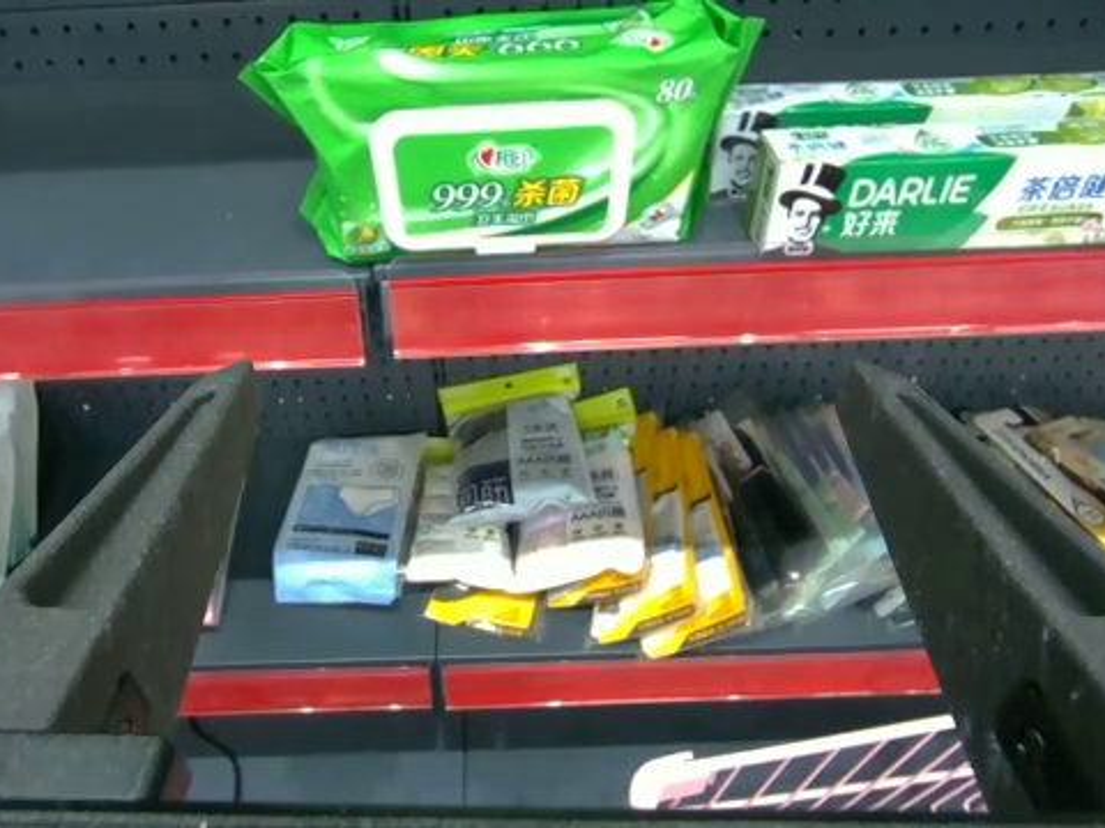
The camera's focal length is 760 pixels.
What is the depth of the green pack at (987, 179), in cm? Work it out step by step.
True size: about 6.3 cm
Opposite edges: (985, 124), (990, 248)
Size in pixels = sqrt((990 - 985)^2 + (248 - 124)^2) = 124 px
Depth = focal length * true size / size in pixels = 760 * 6.3 / 124 = 38.6 cm
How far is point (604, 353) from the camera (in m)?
0.85
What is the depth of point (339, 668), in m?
0.71
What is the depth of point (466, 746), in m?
0.99
